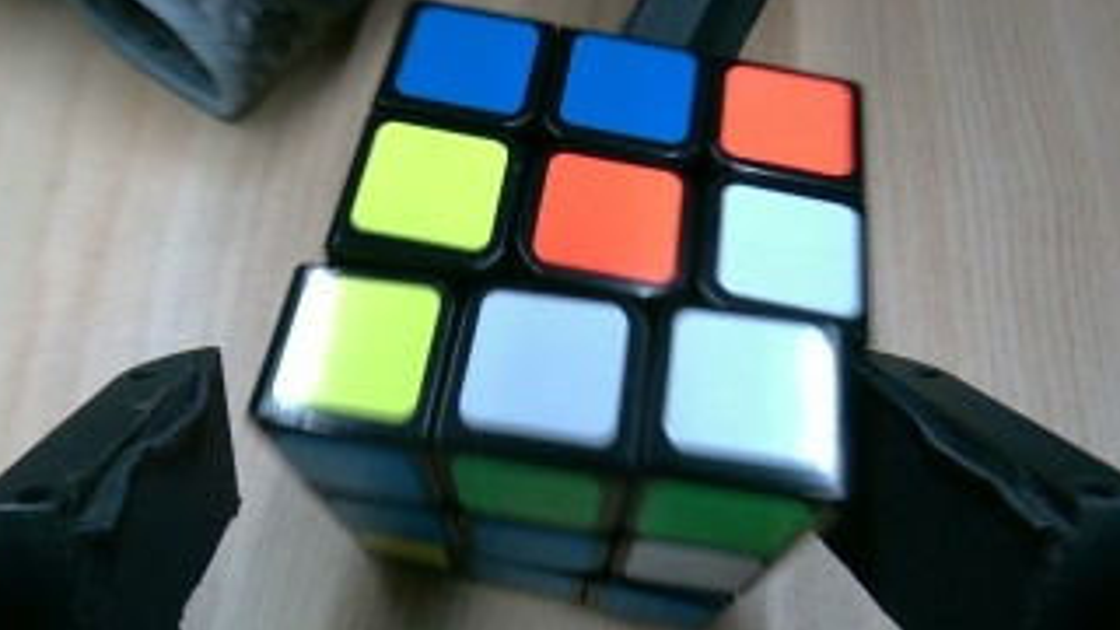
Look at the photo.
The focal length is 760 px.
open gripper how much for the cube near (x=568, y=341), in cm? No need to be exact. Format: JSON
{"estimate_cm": 5}
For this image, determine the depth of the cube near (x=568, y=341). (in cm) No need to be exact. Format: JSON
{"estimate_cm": 7}
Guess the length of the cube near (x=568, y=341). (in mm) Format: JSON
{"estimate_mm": 74}
